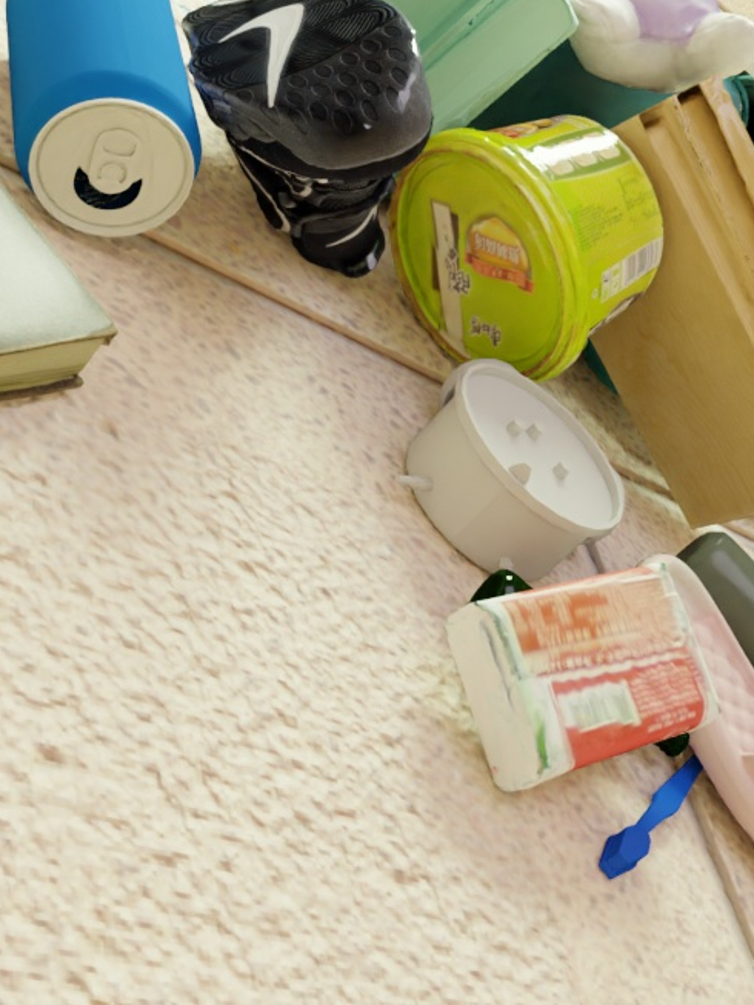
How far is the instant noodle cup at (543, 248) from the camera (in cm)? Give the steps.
Edges: (390, 243), (664, 243)
Actual size ≈ 15.4 cm
Size in pixels = 664 - 390 = 274 px
Focal length ≈ 1410 px
Distance from the camera = focal length · actual size / size in pixels = 1410 · 15.4 / 274 = 79.2 cm
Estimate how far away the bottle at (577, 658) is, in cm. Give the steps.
Edges: (467, 700), (689, 631)
Actual size ≈ 10.7 cm
Size in pixels = √((689 - 467)² + (700 - 631)²) = 232 px
Distance from the camera = focal length · actual size / size in pixels = 1410 · 10.7 / 232 = 65.0 cm
